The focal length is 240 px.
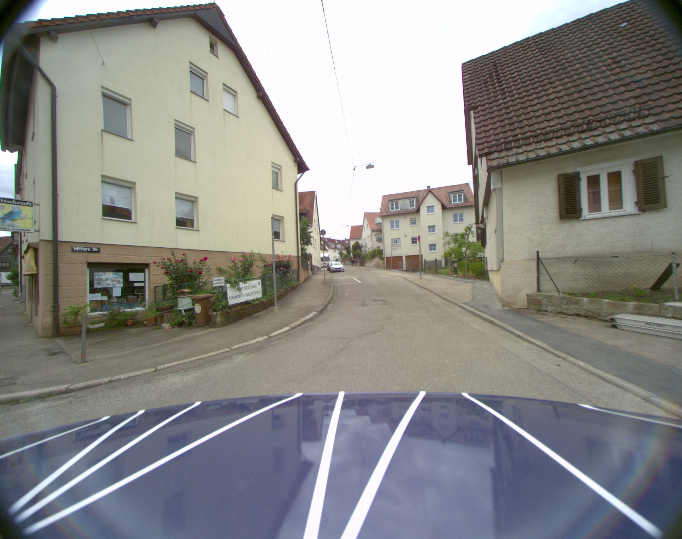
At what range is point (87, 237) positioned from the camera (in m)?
7.64

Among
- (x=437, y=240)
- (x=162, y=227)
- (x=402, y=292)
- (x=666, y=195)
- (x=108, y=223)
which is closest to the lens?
(x=666, y=195)

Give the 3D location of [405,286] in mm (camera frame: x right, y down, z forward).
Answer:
(3566, 825, 13620)

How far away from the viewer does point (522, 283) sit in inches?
241

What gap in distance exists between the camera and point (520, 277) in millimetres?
6157

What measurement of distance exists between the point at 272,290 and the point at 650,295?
10.2 meters

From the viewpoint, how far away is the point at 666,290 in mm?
4967

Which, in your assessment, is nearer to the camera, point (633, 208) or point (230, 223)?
point (633, 208)

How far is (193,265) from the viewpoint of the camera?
1015 centimetres

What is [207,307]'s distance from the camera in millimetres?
7961

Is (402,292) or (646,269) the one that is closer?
(646,269)

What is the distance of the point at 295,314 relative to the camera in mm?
7863

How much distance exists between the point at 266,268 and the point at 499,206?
912 centimetres

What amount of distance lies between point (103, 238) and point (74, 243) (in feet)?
2.22

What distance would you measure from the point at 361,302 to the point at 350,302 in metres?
0.66

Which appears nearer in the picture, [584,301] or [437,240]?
[584,301]

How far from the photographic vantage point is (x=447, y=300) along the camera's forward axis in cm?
863

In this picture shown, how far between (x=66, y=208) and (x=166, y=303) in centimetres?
401

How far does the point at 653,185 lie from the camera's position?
16.8 ft

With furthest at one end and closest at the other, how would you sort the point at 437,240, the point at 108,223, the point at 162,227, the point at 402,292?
the point at 437,240 > the point at 402,292 > the point at 162,227 > the point at 108,223

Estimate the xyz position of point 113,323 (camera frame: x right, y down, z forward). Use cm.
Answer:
(-739, 165, 772)

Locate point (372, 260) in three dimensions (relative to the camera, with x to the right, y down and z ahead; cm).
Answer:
(543, -203, 4362)

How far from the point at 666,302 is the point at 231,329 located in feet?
31.4
